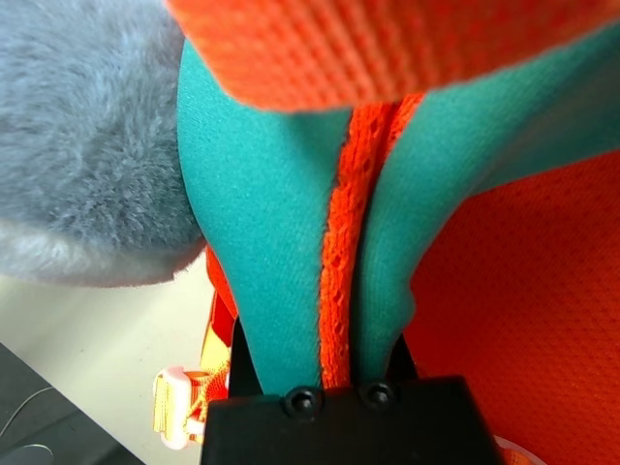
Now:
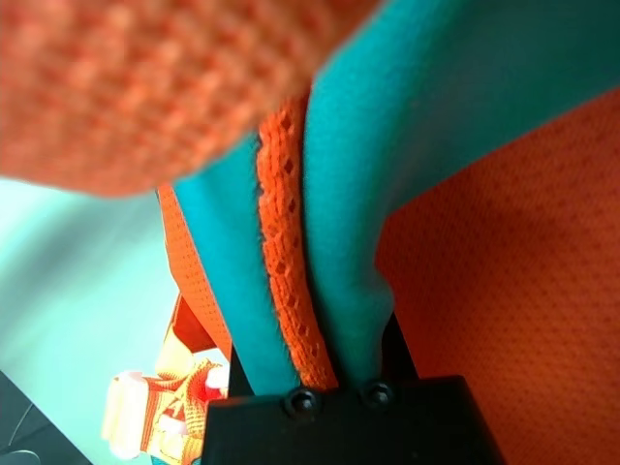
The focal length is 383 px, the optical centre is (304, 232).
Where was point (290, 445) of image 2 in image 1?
on the gripper
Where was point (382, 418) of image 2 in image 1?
on the gripper
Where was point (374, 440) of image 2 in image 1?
on the gripper
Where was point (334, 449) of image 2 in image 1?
on the gripper
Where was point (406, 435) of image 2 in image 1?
on the gripper
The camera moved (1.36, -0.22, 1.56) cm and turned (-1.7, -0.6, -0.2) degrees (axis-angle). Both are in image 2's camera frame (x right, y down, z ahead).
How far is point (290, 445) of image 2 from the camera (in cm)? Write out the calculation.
Match in image 1: it moves with the camera, so can't triangulate
Depth ≈ 6.2 cm
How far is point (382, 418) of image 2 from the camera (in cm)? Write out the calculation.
Match in image 1: it moves with the camera, so can't triangulate
Depth ≈ 6.5 cm
